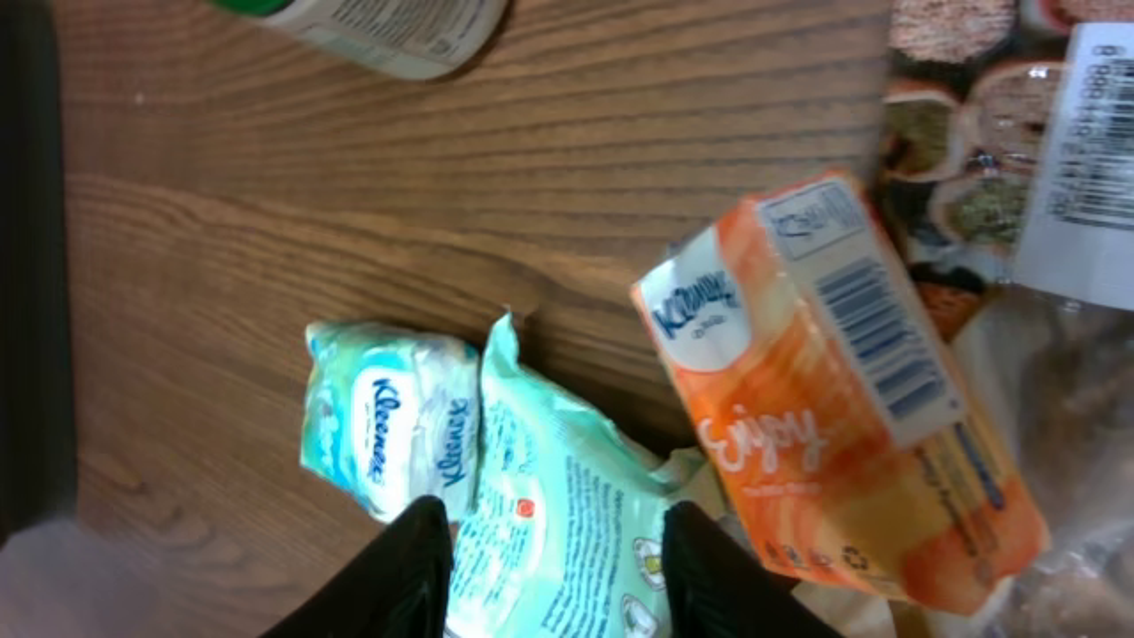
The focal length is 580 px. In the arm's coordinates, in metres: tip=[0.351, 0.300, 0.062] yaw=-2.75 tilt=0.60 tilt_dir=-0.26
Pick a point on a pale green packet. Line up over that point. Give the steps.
Pale green packet: pixel (392, 415)
Where the gripper would land: (647, 458)
Error right in the picture ≈ -0.077 m
Error up in the picture ≈ 0.000 m
Picture right, in the arm's axes = (cos(yaw), sin(yaw)) = (cos(-2.75), sin(-2.75)) = (-0.924, -0.382)
Picture up, in the arm's axes = (-sin(yaw), cos(yaw)) = (0.382, -0.924)
Move = error right · picture right + error up · picture up = -0.077 · (-0.924, -0.382) + 0.000 · (0.382, -0.924) = (0.071, 0.029) m
Target = tip + move = (0.351, 0.300) + (0.071, 0.029) = (0.422, 0.329) m
Length of the move = √(0.071² + 0.029²) = 0.077 m
Lined up to begin with (within 0.02 m)? 0.077 ≥ 0.02, so no
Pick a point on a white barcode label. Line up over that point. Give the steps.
White barcode label: pixel (1076, 241)
Where the gripper would land: (647, 458)
Error right in the picture ≈ 0.079 m
Error up in the picture ≈ 0.049 m
Picture right, in the arm's axes = (cos(yaw), sin(yaw)) = (cos(-2.75), sin(-2.75)) = (-0.924, -0.382)
Picture up, in the arm's axes = (-sin(yaw), cos(yaw)) = (0.382, -0.924)
Move = error right · picture right + error up · picture up = 0.079 · (-0.924, -0.382) + 0.049 · (0.382, -0.924) = (-0.054, -0.075) m
Target = tip + move = (0.351, 0.300) + (-0.054, -0.075) = (0.297, 0.225) m
Length of the move = √((-0.054)² + (-0.075)²) = 0.092 m
Lined up to begin with (within 0.02 m)? 0.092 ≥ 0.02, so no
